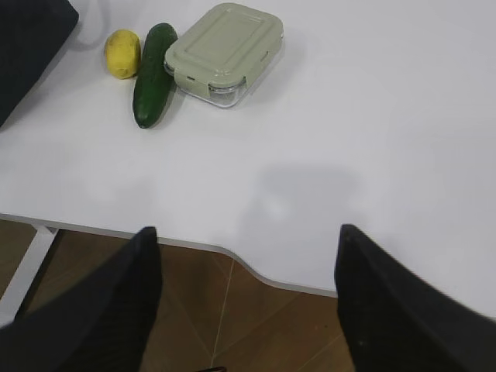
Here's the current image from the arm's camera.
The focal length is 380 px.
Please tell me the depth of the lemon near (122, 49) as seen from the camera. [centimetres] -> About 47.4 centimetres.
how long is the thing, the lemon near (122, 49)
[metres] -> About 0.061 metres.
